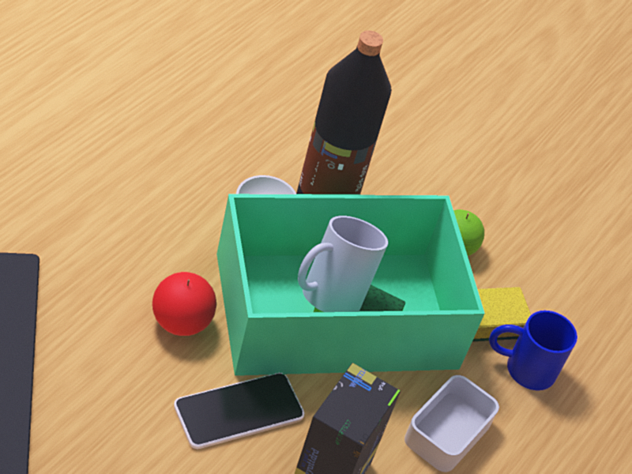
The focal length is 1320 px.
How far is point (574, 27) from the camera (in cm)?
227.6
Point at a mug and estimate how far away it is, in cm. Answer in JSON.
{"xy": [342, 265], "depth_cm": 163.6}
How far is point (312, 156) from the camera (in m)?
1.79
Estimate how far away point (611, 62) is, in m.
2.23
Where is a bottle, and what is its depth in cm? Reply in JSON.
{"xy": [347, 122], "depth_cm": 170.8}
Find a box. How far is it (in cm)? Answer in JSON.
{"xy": [348, 425], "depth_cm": 145.1}
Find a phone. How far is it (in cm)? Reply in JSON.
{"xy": [238, 410], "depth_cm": 161.9}
